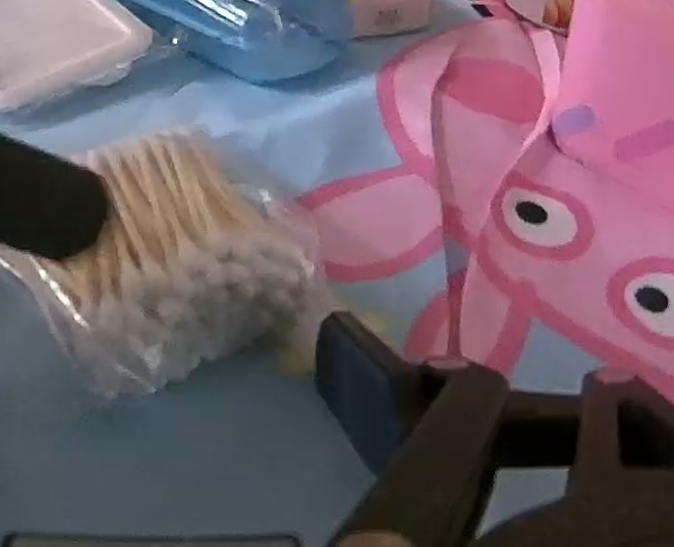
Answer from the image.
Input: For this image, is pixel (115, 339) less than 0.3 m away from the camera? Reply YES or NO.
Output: YES
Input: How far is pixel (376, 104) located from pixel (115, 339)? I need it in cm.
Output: 13.5 cm
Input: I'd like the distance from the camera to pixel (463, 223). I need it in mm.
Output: 204 mm
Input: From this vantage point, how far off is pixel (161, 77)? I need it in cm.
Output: 25.8 cm
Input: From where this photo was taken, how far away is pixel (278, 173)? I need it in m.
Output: 0.216 m
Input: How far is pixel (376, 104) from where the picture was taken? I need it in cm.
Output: 24.3 cm
